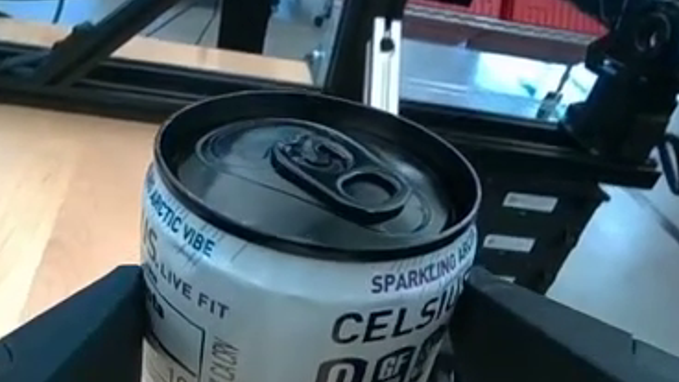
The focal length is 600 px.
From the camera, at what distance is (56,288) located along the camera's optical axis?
0.930 feet

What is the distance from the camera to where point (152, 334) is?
3.64 inches

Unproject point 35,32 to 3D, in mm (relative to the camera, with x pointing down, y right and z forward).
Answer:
(-145, -275, 508)

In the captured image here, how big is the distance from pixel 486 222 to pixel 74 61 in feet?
1.172

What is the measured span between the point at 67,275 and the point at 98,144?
14.0 cm

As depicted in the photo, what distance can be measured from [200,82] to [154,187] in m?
0.415

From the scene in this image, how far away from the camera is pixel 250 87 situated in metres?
0.500

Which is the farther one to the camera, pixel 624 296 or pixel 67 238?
pixel 624 296

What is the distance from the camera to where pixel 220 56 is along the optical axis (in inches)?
22.67

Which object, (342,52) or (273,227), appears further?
(342,52)

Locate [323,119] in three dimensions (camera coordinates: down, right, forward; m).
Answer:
(-0.014, -0.004, 0.117)

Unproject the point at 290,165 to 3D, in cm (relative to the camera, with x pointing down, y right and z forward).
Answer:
(-0.4, -0.8, 9.5)

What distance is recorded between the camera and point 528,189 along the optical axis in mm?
525

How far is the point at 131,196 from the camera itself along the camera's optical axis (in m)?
0.365

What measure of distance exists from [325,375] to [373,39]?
0.370 metres

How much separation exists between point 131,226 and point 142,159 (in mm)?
77

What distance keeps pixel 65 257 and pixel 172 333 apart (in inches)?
9.73

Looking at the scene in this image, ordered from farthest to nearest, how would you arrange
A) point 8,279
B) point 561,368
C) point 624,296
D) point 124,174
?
point 624,296
point 124,174
point 8,279
point 561,368

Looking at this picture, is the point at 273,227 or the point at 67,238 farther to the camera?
the point at 67,238

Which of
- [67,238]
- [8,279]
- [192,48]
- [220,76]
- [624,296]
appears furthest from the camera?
[624,296]

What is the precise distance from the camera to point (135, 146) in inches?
16.33

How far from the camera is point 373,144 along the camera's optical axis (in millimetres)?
112

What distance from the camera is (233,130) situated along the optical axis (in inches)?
4.17
